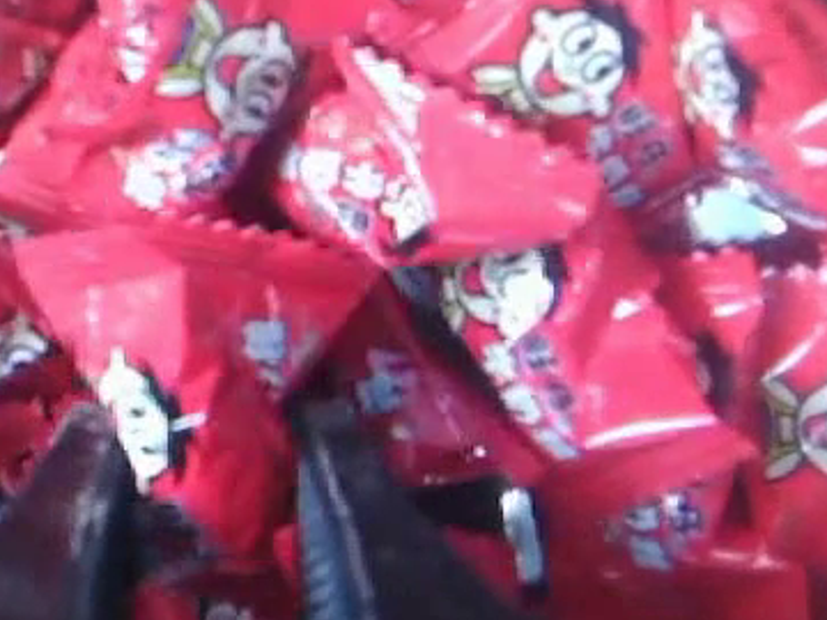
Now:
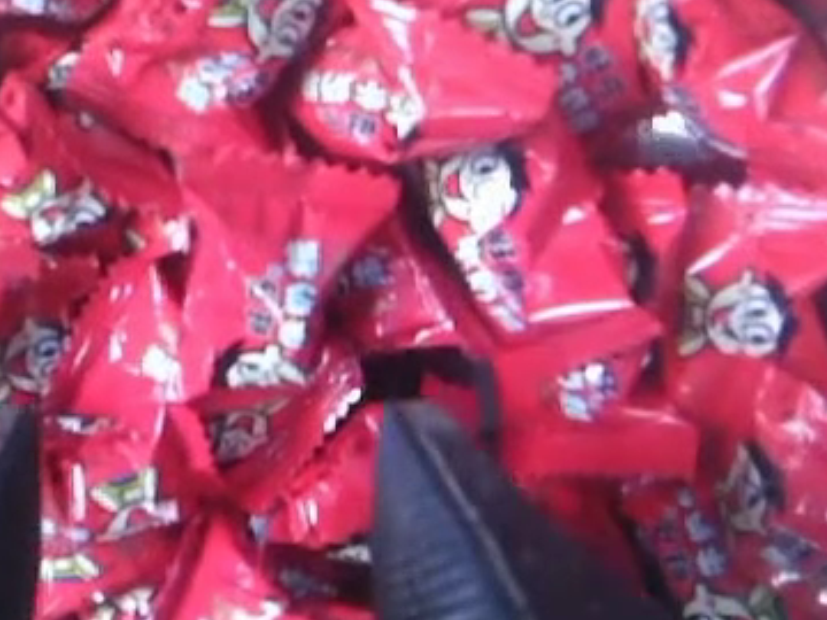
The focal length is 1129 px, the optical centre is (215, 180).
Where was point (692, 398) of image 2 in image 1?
[788, 532]
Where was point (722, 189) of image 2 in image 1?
[799, 270]
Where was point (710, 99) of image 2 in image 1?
[788, 158]
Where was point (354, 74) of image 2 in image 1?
[343, 154]
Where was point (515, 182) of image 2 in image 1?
[550, 273]
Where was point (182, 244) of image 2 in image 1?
hidden
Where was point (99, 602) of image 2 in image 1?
out of view
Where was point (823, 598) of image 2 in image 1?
out of view
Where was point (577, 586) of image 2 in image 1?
on the gripper
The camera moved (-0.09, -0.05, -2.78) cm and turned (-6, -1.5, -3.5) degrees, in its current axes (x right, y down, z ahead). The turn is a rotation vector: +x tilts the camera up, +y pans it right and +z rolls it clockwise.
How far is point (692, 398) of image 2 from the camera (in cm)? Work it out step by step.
Match in image 1: (788, 532)
Lens distortion: small
With the camera's turn undone = (788, 532) rotated by (6, 1.5, 3.5) degrees = (790, 444)
Parallax in x = 790 - 692 = 98 px
Pixels from centre = 790 - 215 = 575 px
Depth = (focal length · move right - pixels from centre · move ahead) / parallax = (1129 · (-0.09) - 575 · (-2.78)) / 98 = (-101.61 - (-1598.5)) / 98 = 1496.89 / 98 = 15.3 cm
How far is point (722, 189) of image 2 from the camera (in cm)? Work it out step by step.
Match in image 1: (799, 270)
Lens distortion: small
With the camera's turn undone = (799, 270) rotated by (6, 1.5, 3.5) degrees = (831, 189)
Parallax in x = 831 - 722 = 109 px
Pixels from centre = 831 - 215 = 616 px
Depth = (focal length · move right - pixels from centre · move ahead) / parallax = (1129 · (-0.09) - 616 · (-2.78)) / 109 = (-101.61 - (-1712.48)) / 109 = 1610.87 / 109 = 14.8 cm
